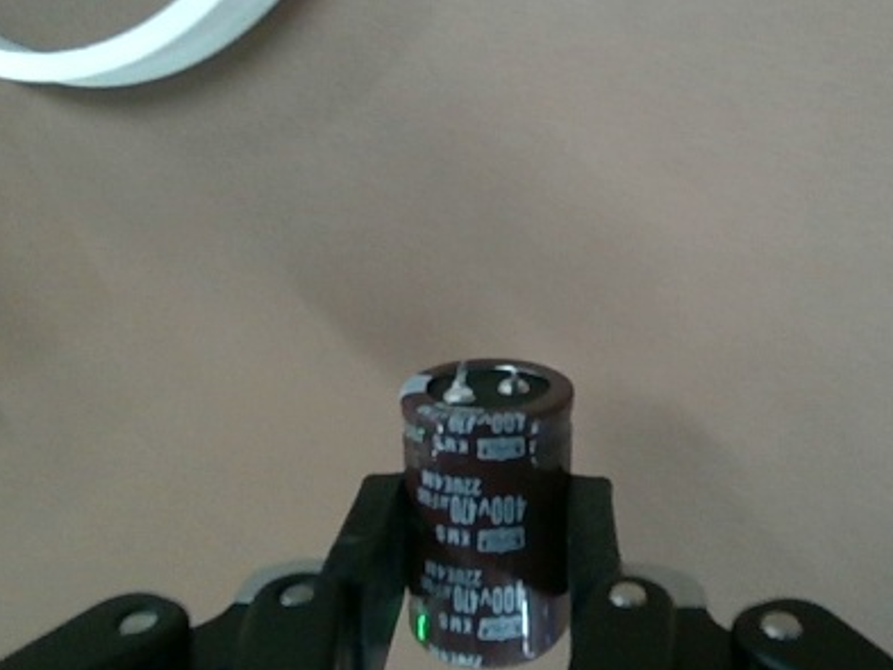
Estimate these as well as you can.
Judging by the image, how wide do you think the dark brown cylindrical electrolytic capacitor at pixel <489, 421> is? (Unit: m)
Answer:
0.025 m.
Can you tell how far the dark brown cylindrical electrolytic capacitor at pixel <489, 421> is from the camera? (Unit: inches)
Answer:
5.6 in.
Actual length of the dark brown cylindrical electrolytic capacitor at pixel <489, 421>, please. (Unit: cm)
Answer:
5.2 cm.
